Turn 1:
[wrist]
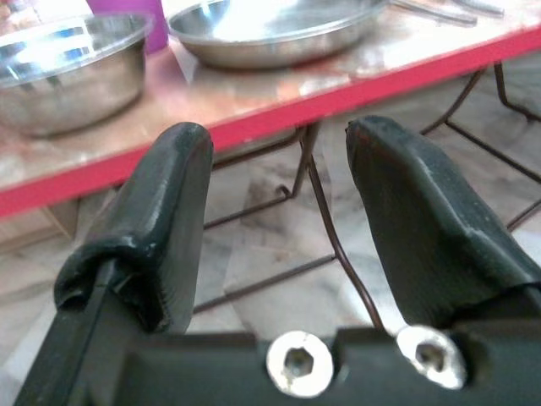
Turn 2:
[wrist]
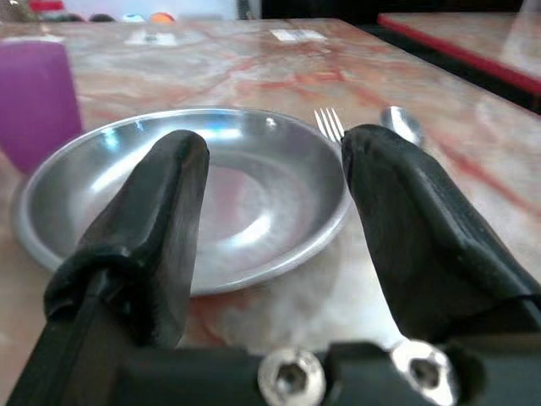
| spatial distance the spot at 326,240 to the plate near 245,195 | 68 mm |
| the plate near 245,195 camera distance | 216 mm |
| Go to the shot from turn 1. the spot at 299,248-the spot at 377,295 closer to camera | the spot at 377,295 |
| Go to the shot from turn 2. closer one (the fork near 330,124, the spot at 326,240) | the spot at 326,240 |
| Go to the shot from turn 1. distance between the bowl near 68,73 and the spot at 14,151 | 66 mm |
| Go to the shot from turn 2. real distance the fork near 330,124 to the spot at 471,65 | 418 mm |
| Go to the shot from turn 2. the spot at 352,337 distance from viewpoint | 143 mm |
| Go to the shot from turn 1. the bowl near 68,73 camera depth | 195 mm |
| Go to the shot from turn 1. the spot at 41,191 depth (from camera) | 201 mm |
